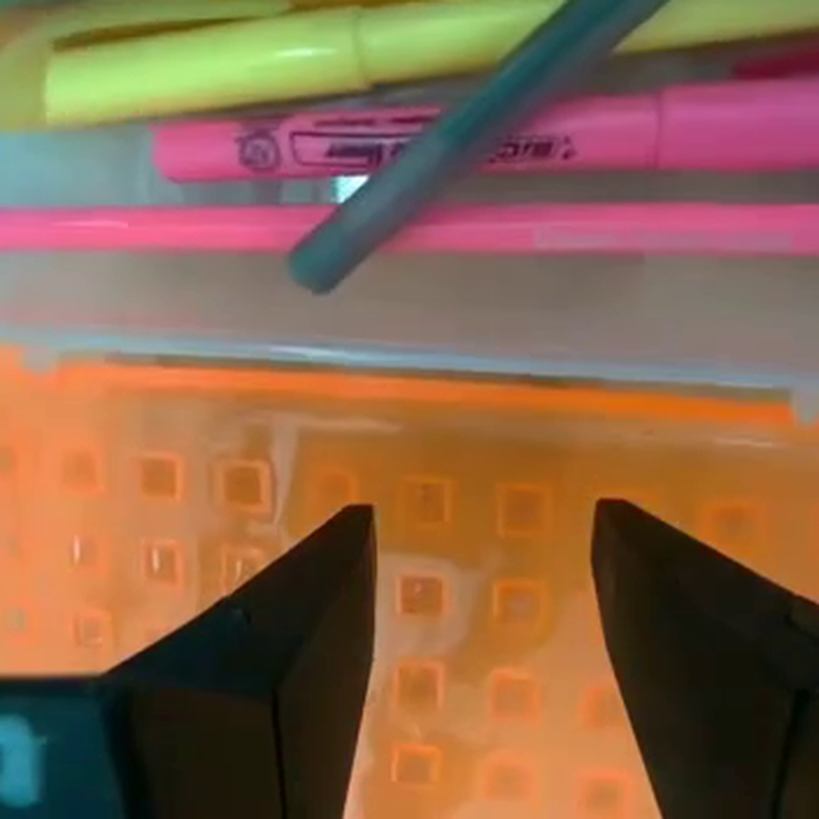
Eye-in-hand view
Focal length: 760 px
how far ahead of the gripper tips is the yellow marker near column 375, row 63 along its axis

13 mm in the pointing direction.

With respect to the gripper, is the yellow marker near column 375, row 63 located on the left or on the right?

left

